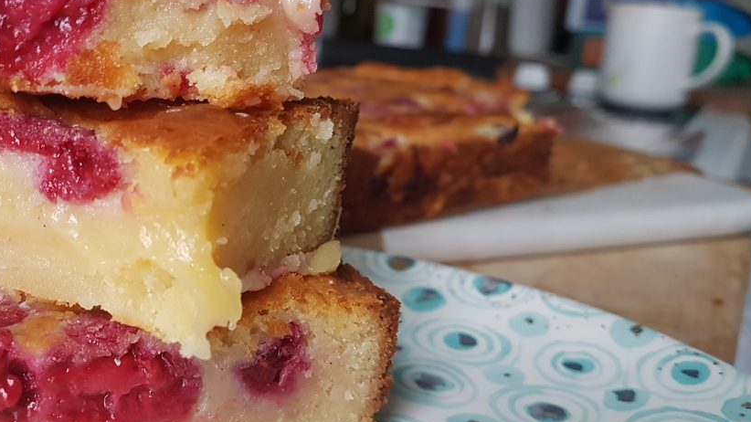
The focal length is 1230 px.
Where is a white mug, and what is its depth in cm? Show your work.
Location: (657, 55)
Endpoints: (601, 70), (731, 34)
Size in the image = sqrt((731 - 601)^2 + (70 - 34)^2) = 135 px
Physical size ≈ 12.8 cm
Distance = focal length * physical size / size in the image = 1230 * 12.8 / 135 = 116.6 cm
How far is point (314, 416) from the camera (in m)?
0.560
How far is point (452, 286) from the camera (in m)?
0.654
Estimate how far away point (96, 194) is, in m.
0.532
